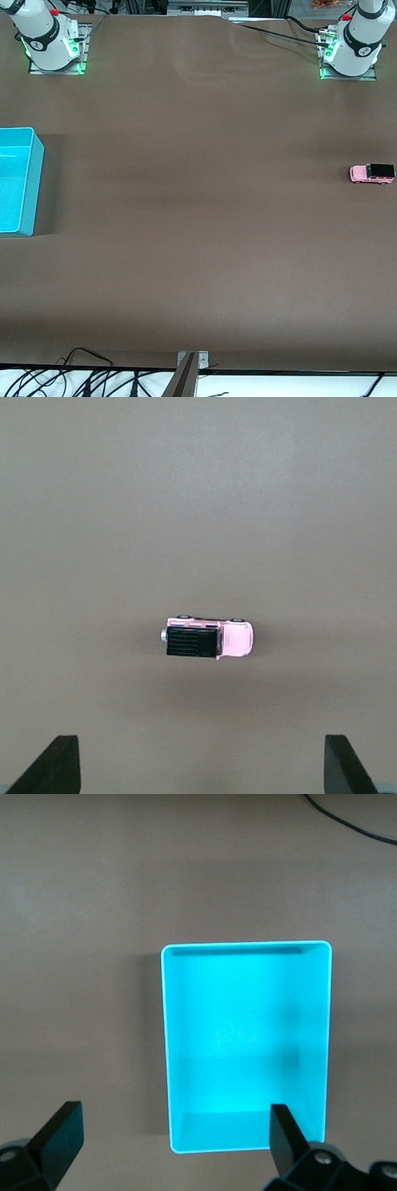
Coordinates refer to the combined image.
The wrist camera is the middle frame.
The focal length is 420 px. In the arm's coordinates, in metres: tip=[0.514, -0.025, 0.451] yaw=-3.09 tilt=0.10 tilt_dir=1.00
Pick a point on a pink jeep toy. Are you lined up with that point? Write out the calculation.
Pink jeep toy: at (207, 639)
Where the gripper would land: (240, 576)
Error right in the image ≈ -0.044 m
Error up in the image ≈ -0.081 m
Image right, in the arm's axes = (cos(yaw), sin(yaw)) = (cos(-3.09), sin(-3.09)) = (-0.999, -0.052)
Image up, in the arm's axes = (-sin(yaw), cos(yaw)) = (0.052, -0.999)
Move = error right × image right + error up × image up = -0.044 × (-0.999, -0.052) + (-0.081) × (0.052, -0.999) = (0.040, 0.083) m
Target = tip + move = (0.514, -0.025) + (0.040, 0.083) = (0.554, 0.058) m
Length of the move = √(0.040² + 0.083²) = 0.092 m
Lined up (within 0.02 m)? 0.092 ≥ 0.02, so no
